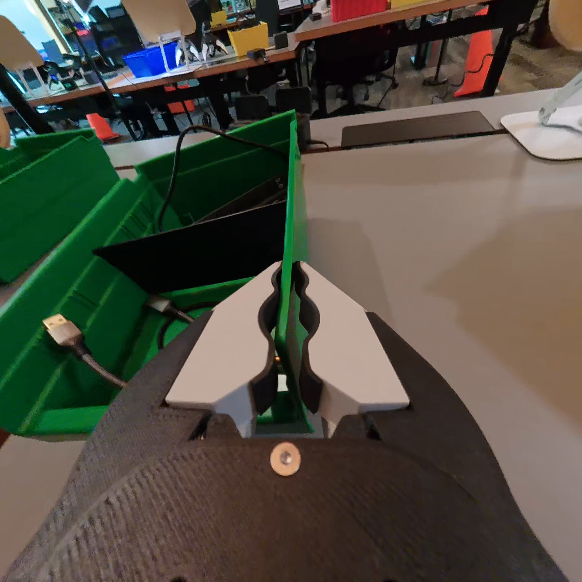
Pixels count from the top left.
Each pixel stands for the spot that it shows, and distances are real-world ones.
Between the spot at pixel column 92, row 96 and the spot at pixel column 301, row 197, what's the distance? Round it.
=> 90 inches
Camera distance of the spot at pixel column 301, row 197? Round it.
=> 9 inches
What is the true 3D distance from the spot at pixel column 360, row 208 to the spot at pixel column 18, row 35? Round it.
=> 98 inches
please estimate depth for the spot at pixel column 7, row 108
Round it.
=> 69 inches
